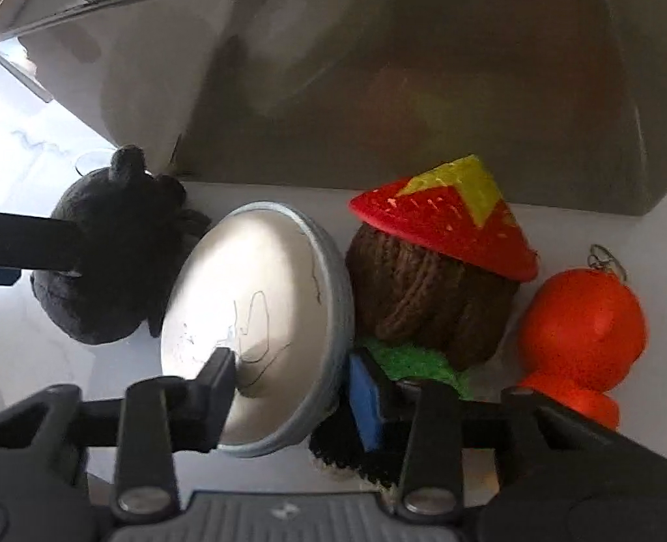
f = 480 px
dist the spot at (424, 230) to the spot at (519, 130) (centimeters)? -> Roughly 5.3 centimeters.
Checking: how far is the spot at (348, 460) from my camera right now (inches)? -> Roughly 6.9 inches.
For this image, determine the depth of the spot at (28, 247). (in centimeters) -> Roughly 14.2 centimeters.
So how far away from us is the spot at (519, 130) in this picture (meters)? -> Roughly 0.161 meters.
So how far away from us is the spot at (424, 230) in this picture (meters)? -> Roughly 0.155 meters.
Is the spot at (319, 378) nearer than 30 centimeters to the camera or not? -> Yes.
